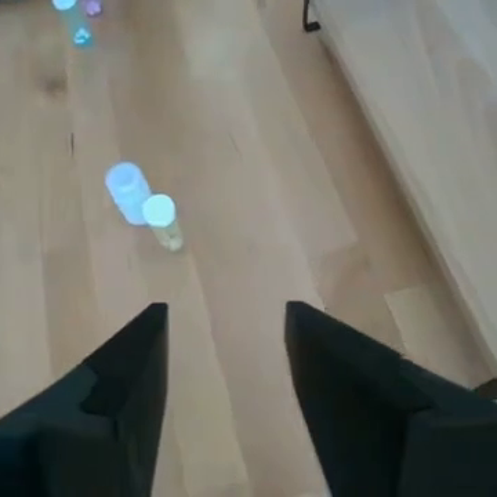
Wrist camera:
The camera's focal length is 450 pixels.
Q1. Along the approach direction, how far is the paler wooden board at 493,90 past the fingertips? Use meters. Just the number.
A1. 0.294

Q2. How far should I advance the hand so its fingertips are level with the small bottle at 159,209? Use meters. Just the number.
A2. 0.245

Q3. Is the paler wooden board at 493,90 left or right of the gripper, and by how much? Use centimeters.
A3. 24.1 right

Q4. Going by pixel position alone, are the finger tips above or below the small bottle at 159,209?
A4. below

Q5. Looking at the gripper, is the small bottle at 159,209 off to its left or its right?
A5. left

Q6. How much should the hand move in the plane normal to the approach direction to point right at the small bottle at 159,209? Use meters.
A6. 0.036 left; 0.043 down

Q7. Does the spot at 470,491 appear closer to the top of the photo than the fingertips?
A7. no

